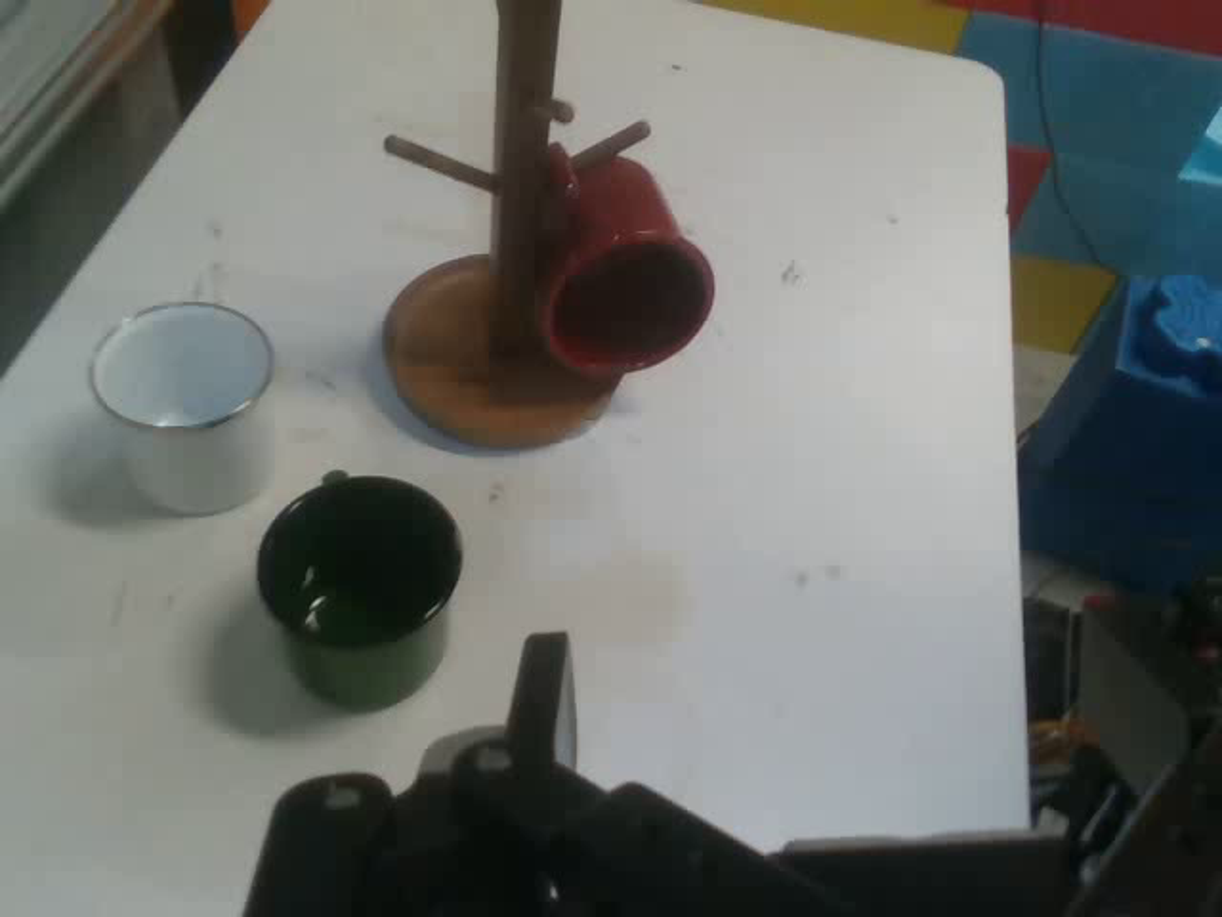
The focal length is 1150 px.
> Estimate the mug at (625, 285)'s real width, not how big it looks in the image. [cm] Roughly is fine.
Approximately 9 cm.
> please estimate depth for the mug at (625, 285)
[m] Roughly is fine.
Depth: 0.68 m.
